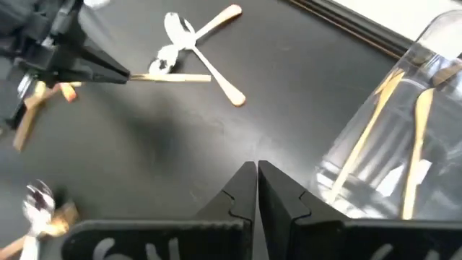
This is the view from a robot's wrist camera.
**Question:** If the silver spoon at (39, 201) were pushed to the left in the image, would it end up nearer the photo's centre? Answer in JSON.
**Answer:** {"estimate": "no"}

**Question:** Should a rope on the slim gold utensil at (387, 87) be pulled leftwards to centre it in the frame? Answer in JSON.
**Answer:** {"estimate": "yes"}

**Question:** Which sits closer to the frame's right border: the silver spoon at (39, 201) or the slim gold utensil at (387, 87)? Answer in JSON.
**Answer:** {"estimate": "the slim gold utensil"}

